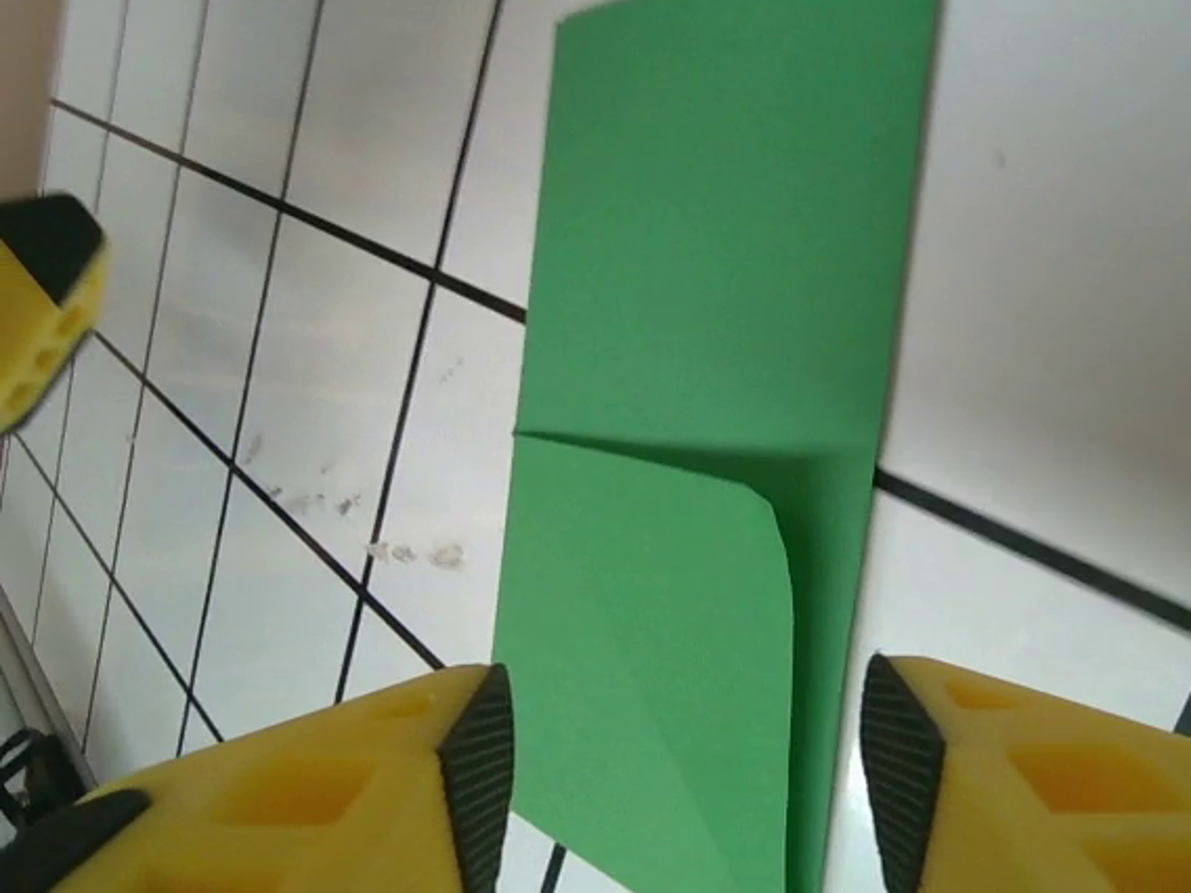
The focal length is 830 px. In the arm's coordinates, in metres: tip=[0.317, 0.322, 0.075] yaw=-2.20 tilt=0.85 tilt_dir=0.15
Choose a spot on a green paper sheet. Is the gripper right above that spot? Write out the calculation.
Green paper sheet: pixel (734, 139)
Going straight down, the gripper lands at: (919, 624)
Gap right in the picture: about -0.032 m
Gap up in the picture: about 0.095 m
Picture right, in the arm's axes = (cos(yaw), sin(yaw)) = (cos(-2.20), sin(-2.20)) = (-0.589, -0.808)
Picture up, in the arm's axes = (-sin(yaw), cos(yaw)) = (0.808, -0.589)
Move = gap right * picture right + gap up * picture up = -0.032 * (-0.589, -0.808) + 0.095 * (0.808, -0.589) = (0.096, -0.030) m
Goal = tip + move = (0.317, 0.322) + (0.096, -0.030) = (0.413, 0.292) m
Distance to move = sqrt(0.096^2 + (-0.030)^2) = 0.101 m
Lined up (within 0.02 m)? 0.101 >= 0.02, so no
